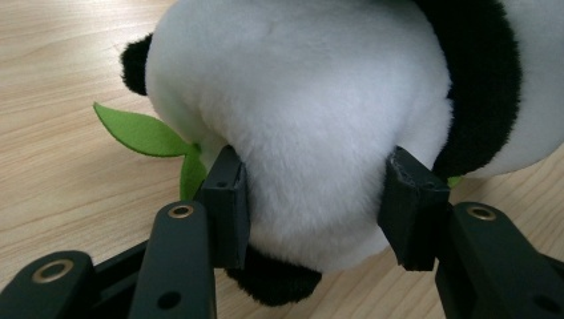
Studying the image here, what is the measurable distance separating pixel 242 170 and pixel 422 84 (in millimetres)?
60

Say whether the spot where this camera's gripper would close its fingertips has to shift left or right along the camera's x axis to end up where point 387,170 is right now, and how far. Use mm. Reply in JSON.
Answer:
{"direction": "right", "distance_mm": 20}

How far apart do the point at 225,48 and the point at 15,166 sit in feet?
0.455

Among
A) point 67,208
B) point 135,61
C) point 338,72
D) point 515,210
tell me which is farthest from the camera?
point 515,210

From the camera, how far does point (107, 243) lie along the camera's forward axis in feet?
0.435

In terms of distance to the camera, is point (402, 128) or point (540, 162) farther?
point (540, 162)

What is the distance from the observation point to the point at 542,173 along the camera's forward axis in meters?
0.232

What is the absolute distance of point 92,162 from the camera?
0.154 metres

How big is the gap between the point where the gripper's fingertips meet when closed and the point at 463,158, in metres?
0.065

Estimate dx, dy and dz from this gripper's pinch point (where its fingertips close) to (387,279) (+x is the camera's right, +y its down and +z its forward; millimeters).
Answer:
(46, 61, 40)

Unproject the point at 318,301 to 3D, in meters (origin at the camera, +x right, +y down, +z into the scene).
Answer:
(0.017, 0.068, 0.138)

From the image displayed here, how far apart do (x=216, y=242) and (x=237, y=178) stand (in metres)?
0.017

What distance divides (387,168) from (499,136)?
0.075 m

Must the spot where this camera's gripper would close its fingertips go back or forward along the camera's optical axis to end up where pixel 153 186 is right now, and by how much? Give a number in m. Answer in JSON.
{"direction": "forward", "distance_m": 0.042}

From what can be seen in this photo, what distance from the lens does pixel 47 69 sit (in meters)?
0.184

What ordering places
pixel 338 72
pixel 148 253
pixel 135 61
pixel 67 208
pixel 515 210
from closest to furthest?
pixel 148 253 < pixel 338 72 < pixel 135 61 < pixel 67 208 < pixel 515 210

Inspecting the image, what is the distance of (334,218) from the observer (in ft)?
0.268

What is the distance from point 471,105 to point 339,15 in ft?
0.230

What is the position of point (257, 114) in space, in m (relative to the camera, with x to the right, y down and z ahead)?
(-0.007, -0.012, 0.077)

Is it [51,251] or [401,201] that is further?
[51,251]

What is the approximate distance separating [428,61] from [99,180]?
16.0 cm

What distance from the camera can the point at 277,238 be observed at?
0.275 feet

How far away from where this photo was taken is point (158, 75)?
0.092m

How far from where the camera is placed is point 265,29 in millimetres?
81

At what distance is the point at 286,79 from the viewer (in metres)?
0.077

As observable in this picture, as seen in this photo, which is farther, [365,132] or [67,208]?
[67,208]

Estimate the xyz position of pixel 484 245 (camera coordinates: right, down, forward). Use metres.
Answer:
(0.039, 0.017, 0.055)
